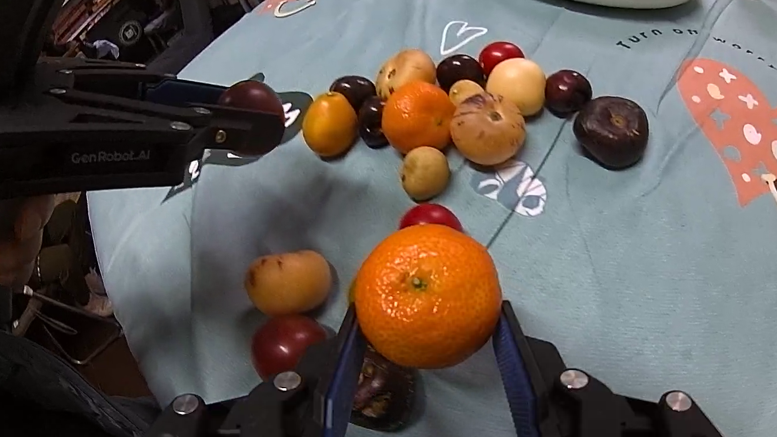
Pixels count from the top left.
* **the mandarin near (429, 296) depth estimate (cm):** 9.6
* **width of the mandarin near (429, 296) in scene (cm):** 4.4
